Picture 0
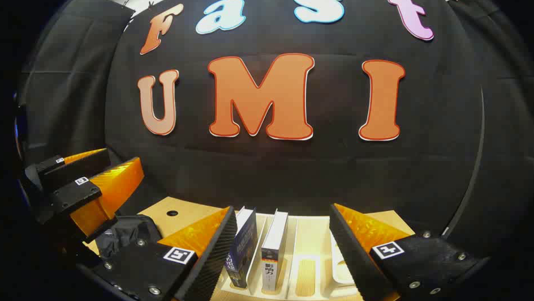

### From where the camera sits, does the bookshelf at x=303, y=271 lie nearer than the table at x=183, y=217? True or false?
true

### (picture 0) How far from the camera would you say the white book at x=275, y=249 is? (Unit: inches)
10.3

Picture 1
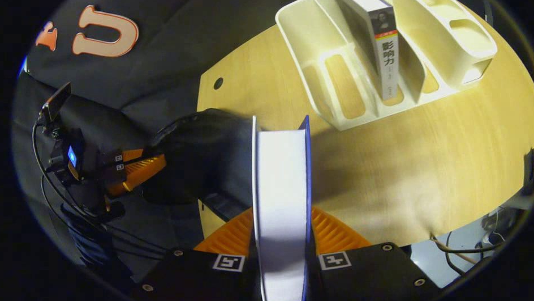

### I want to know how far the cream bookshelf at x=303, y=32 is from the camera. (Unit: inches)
11.6

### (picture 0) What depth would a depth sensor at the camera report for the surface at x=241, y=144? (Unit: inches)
25.8

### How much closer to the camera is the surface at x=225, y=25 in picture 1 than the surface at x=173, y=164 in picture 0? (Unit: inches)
11.8

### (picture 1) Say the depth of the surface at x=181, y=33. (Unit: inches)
17.9

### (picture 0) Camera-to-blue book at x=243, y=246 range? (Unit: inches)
13.1

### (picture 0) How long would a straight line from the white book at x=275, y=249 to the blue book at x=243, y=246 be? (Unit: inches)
4.1

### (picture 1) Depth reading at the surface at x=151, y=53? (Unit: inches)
20.0

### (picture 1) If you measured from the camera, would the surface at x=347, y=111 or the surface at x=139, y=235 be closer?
surface at x=347, y=111

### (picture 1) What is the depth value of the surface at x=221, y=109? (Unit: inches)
23.8

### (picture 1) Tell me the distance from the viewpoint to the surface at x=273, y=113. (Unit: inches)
17.9

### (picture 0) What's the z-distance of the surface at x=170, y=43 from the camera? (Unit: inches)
23.3

